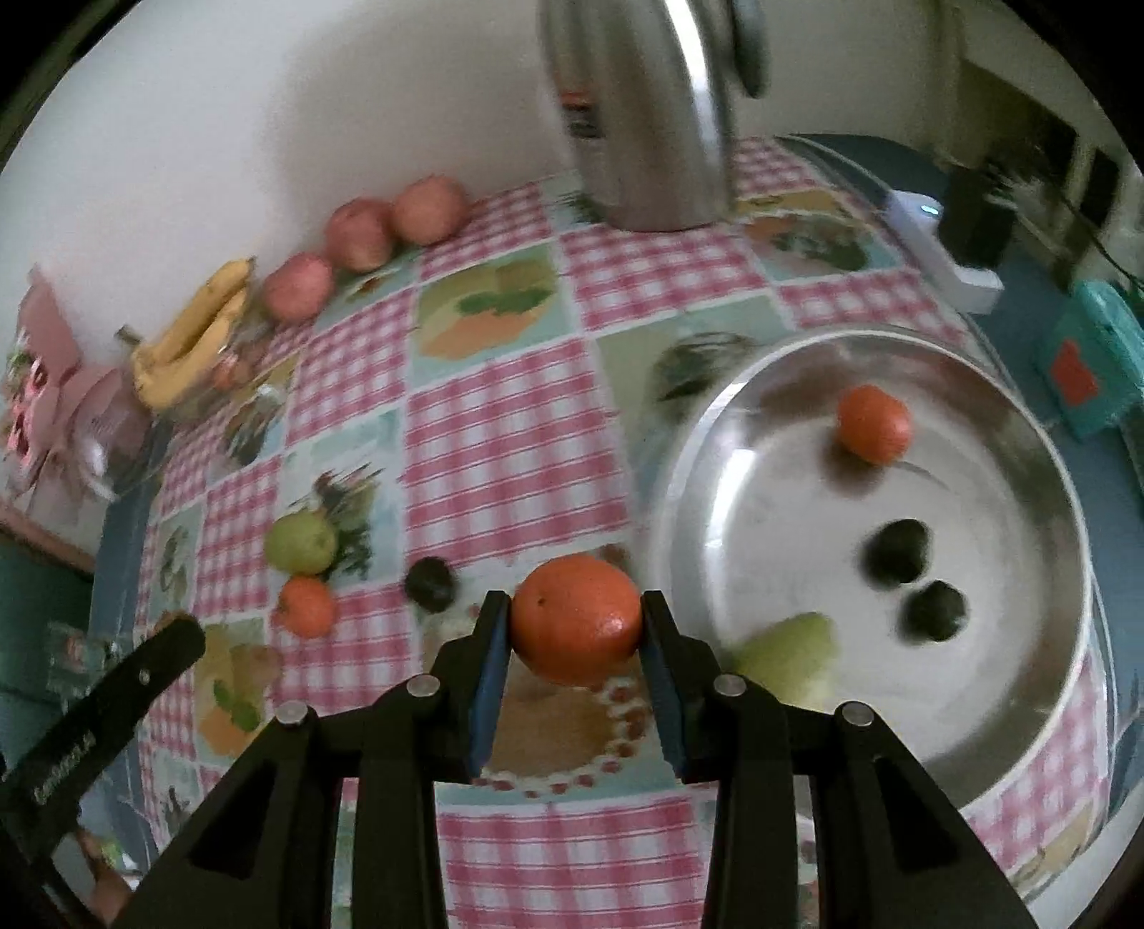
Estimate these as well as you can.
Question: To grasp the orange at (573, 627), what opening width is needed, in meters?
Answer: About 0.033 m.

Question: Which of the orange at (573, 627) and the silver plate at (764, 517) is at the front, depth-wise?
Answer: The orange.

